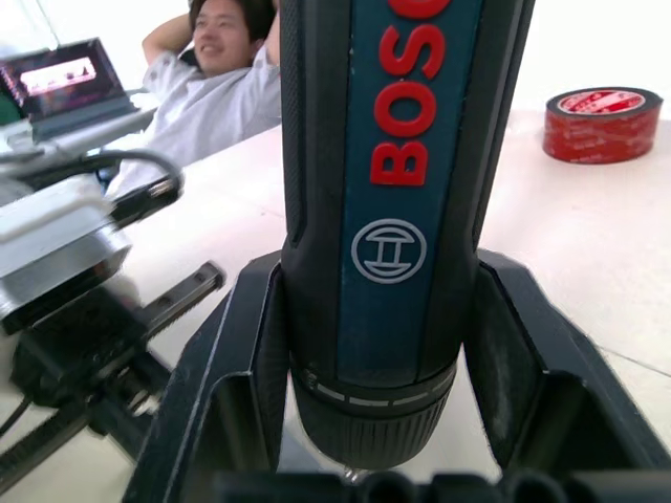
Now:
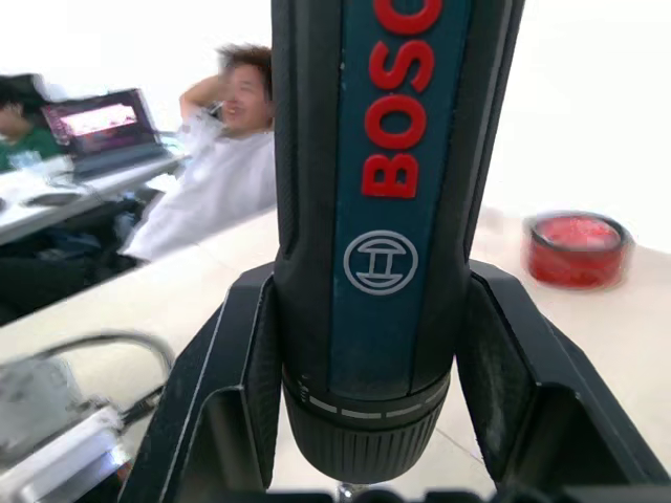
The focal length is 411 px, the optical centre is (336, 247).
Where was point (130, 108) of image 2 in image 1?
[89, 62]
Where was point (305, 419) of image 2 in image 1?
on the gripper
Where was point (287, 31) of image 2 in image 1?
on the gripper
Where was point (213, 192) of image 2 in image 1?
[189, 134]
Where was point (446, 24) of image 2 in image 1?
on the gripper
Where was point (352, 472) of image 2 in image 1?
on the gripper
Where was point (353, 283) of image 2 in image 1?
moved
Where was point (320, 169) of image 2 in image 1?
on the gripper
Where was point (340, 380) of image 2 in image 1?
on the gripper
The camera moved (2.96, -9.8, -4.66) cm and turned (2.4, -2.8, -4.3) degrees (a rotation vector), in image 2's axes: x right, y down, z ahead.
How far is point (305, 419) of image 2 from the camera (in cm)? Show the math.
Same point in image 1: it moves with the camera, so can't triangulate
Estimated depth ≈ 8.7 cm
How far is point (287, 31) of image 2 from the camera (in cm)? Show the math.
Same point in image 1: it moves with the camera, so can't triangulate
Estimated depth ≈ 5.9 cm
